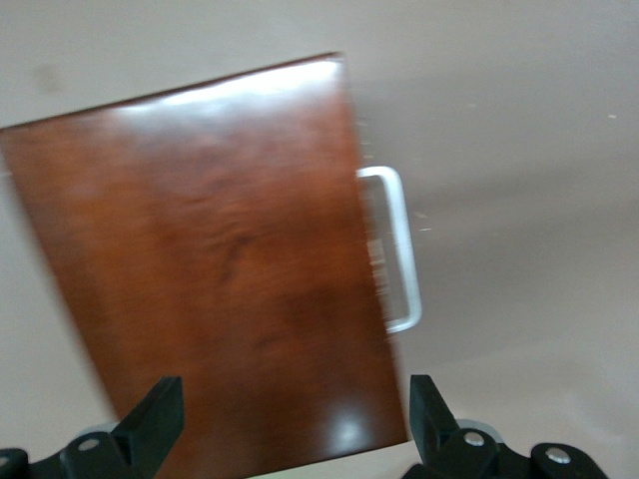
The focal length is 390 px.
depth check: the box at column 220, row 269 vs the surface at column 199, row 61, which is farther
The surface at column 199, row 61.
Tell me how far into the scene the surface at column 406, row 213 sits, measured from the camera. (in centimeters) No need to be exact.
52 cm.
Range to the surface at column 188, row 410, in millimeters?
340 mm.
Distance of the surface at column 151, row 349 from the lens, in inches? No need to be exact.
13 in.
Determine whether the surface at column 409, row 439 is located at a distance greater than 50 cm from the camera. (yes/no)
No.
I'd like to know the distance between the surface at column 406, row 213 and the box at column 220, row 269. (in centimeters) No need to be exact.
29 cm.
